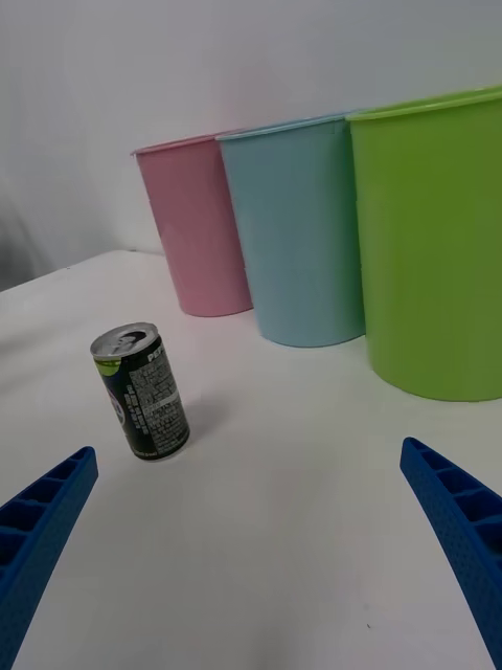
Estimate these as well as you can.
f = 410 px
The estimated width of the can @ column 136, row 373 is 5.0 cm.
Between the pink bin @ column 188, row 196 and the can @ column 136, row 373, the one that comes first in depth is the can.
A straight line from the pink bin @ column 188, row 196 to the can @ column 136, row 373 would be 26.7 cm long.
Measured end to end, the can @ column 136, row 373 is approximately 11.2 cm.
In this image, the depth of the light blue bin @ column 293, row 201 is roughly 38.1 cm.
